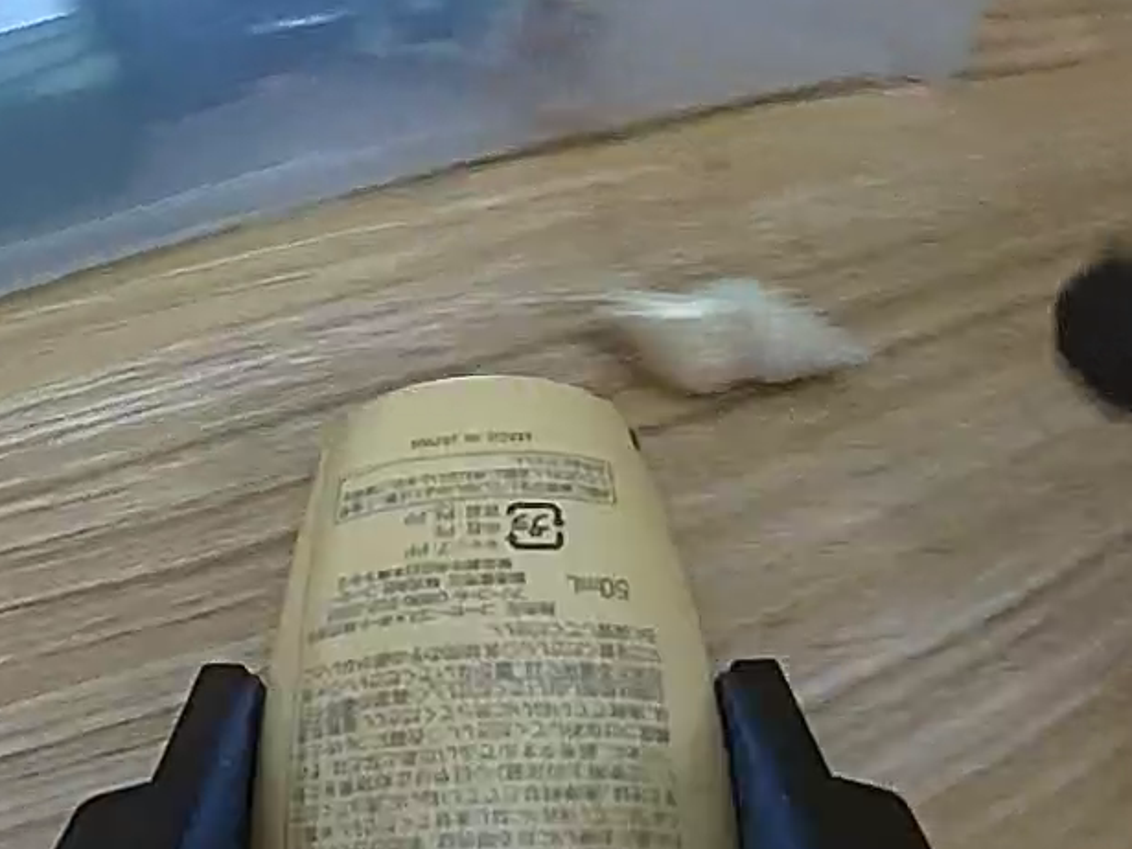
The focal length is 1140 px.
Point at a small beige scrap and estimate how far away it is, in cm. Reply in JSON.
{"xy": [726, 336], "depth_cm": 15.6}
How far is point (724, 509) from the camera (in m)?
0.153
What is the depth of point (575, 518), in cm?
11.7
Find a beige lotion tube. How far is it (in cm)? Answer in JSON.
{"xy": [496, 838], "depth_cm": 9.3}
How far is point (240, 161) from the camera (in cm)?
16.8
